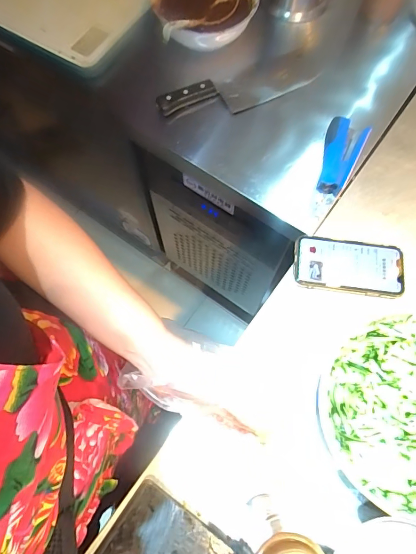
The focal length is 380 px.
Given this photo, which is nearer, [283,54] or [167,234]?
[283,54]

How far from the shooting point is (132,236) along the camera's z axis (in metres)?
1.214

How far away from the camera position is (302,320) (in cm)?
50.8

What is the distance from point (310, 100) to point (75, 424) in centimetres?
60.1

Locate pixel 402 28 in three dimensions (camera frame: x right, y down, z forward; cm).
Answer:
(36.2, -46.3, 70.4)

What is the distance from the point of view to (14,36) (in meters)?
0.662

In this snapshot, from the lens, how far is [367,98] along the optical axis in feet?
2.113

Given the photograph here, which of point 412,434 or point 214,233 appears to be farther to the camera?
point 214,233

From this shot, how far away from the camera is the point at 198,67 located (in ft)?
2.137

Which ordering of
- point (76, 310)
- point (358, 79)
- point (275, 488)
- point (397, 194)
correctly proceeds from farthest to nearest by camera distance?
1. point (358, 79)
2. point (397, 194)
3. point (275, 488)
4. point (76, 310)

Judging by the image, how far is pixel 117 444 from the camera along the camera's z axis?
0.490m

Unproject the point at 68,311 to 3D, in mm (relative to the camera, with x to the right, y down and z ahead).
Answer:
(-135, 33, 366)

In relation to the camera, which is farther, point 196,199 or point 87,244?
point 196,199

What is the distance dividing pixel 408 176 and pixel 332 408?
38.9 centimetres

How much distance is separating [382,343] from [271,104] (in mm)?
425

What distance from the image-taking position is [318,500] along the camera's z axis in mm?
449

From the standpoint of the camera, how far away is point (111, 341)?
36.0 cm

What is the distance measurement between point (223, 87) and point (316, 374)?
0.478m

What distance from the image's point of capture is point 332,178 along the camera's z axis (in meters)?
0.549

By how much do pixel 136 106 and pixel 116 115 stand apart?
0.123ft

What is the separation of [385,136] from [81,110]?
550mm

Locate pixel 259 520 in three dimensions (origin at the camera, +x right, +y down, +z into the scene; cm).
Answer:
(6.0, 28.9, 44.7)

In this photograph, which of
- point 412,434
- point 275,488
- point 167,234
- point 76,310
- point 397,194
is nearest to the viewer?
point 76,310
